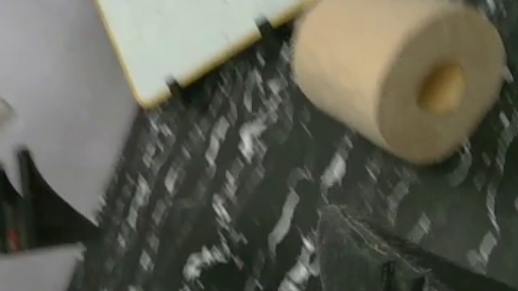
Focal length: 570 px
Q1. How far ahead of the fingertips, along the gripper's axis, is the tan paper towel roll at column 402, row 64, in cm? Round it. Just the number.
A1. 19

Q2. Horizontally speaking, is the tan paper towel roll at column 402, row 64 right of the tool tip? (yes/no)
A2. yes

